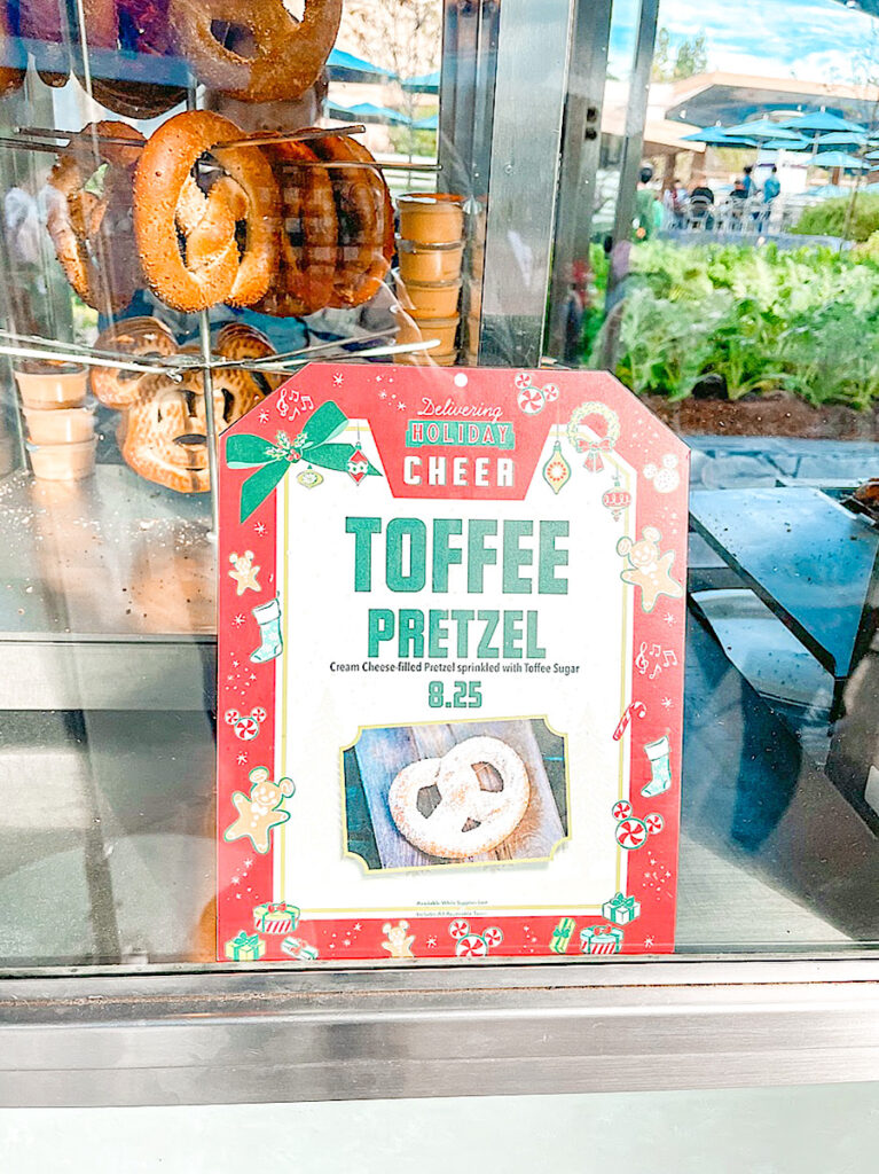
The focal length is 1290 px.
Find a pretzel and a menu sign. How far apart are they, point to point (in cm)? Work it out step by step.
Pretzel: at (204, 216), depth ≈ 87.5 cm
Menu sign: at (448, 670), depth ≈ 66.2 cm
Offset in the image plane ≈ 33.5 cm
Depth offset = 87.5 − 66.2 = 21.3 cm
Total distance = √(offset in the image plane² + depth offset²) = √(33.5² + 21.3²) = 39.7 cm
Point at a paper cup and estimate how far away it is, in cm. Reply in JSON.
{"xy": [53, 386], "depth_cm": 105.9}
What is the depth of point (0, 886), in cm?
73.8
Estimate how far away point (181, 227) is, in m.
0.878
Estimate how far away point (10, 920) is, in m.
0.718
